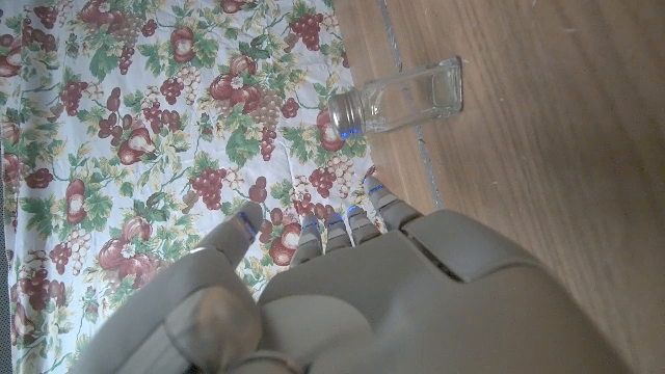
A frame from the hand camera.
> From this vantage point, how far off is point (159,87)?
0.569 m
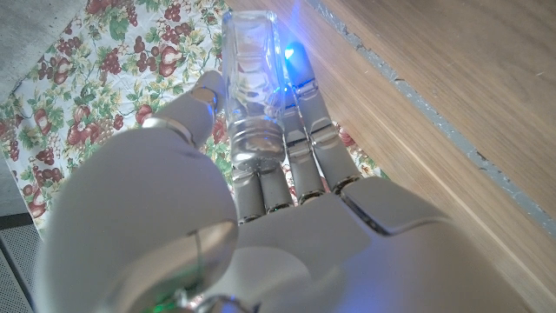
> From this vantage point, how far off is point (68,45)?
0.677 m
